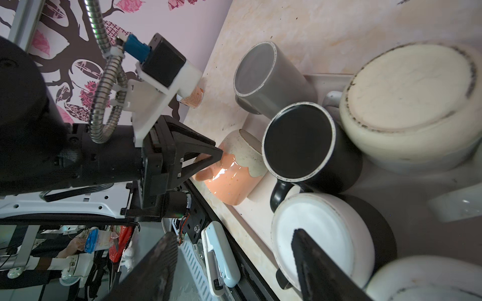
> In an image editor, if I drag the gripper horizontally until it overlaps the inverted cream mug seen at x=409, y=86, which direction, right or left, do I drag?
Right.
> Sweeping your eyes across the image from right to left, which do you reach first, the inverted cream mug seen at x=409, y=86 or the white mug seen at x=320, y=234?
The inverted cream mug.
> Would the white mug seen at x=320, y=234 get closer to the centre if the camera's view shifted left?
No.
